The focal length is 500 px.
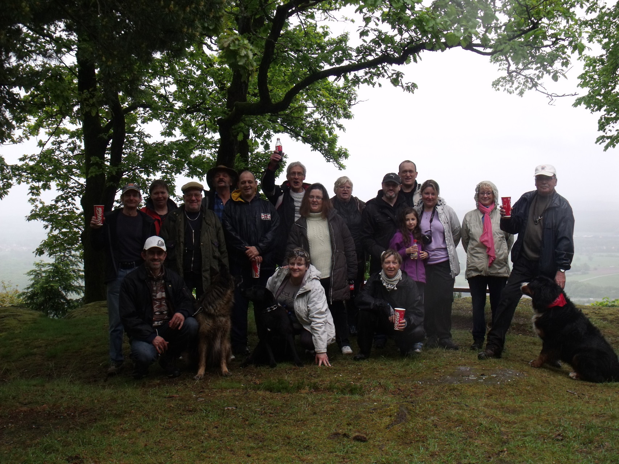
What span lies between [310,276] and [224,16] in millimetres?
3012

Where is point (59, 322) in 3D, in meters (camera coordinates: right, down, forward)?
(-4.98, 1.81, 9.88)

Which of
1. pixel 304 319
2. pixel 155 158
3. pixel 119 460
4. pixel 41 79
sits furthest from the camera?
pixel 155 158

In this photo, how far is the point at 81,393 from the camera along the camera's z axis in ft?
16.5

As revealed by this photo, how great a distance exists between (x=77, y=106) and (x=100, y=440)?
206 inches

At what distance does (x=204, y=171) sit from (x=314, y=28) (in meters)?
4.77

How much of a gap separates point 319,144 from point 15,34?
34.1 ft

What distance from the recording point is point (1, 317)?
10.5 meters

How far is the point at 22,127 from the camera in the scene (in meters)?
9.59

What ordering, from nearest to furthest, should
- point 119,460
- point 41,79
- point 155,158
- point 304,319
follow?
point 119,460 < point 41,79 < point 304,319 < point 155,158

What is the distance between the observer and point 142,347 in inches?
217

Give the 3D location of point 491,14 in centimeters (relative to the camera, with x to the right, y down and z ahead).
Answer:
(220, -263, 599)

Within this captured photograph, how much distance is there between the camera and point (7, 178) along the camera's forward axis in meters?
12.7

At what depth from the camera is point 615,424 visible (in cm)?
371

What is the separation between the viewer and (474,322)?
6.59m

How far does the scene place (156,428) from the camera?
397cm

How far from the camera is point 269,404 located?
4457 mm

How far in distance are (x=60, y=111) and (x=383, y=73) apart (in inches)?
193

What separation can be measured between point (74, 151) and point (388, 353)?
1205 centimetres

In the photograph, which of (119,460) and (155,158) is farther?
(155,158)

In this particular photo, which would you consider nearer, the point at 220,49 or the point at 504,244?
the point at 220,49

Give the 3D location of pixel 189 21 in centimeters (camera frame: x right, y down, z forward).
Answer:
(-110, -192, 453)
